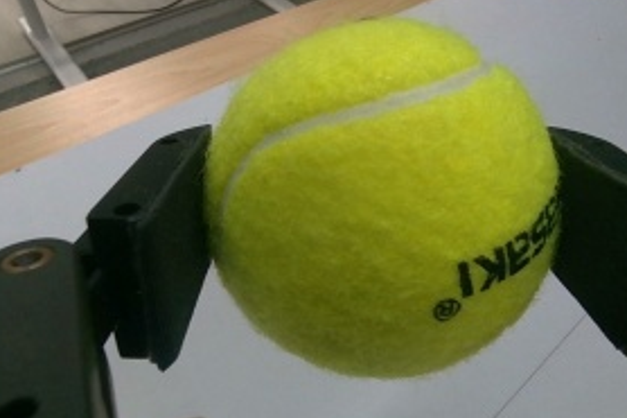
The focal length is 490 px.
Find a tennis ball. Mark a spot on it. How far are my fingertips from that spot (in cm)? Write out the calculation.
Where the fingertips would meet: pixel (366, 181), depth: about 10.8 cm
Tennis ball: pixel (382, 166), depth: about 7.7 cm
Forward = object depth - fingertip depth = 7.7 - 10.8 = -3.1 cm
Right of the fingertips: about 0.1 cm
Down from the fingertips: about -0.1 cm
Distance = sqrt(forward^2 + right^2 + down^2) = sqrt((-3.1)^2 + 0.1^2 + (-0.1)^2) = 3.1 cm
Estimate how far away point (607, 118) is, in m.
0.389
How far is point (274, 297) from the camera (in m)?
0.087
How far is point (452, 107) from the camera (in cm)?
7.9
